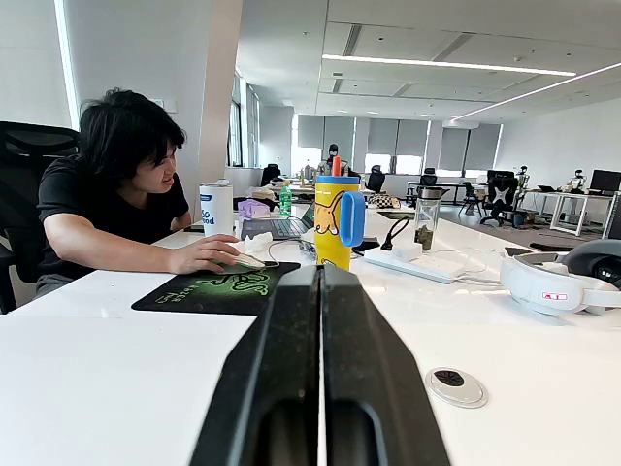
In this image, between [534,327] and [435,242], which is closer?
[534,327]

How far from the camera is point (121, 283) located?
21.70 inches

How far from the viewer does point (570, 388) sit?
311mm

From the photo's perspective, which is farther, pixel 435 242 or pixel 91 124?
pixel 435 242

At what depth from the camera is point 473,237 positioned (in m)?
1.093

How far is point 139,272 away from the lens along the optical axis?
2.018 feet

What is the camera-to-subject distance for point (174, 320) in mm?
421

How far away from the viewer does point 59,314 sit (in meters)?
0.424

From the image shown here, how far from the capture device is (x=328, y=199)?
552mm

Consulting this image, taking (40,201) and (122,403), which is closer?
(122,403)

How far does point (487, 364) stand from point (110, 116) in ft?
3.049

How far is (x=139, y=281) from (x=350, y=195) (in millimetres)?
433

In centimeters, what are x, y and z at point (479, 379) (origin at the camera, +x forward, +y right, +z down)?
(32.4, 17.9, 13.7)

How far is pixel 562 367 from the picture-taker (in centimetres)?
34.7

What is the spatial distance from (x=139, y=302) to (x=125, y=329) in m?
0.093

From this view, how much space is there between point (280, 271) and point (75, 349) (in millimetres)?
373

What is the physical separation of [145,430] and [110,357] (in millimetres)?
133

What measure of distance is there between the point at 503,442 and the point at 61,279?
3.483ft

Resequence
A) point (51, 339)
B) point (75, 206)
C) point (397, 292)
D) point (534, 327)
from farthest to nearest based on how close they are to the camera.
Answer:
1. point (75, 206)
2. point (397, 292)
3. point (534, 327)
4. point (51, 339)

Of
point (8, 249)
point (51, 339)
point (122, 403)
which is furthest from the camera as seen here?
point (8, 249)

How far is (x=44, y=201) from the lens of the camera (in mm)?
670

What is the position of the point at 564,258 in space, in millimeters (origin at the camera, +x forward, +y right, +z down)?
(606, 509, 9)

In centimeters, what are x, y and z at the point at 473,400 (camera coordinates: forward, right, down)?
(28.8, 15.2, 14.2)
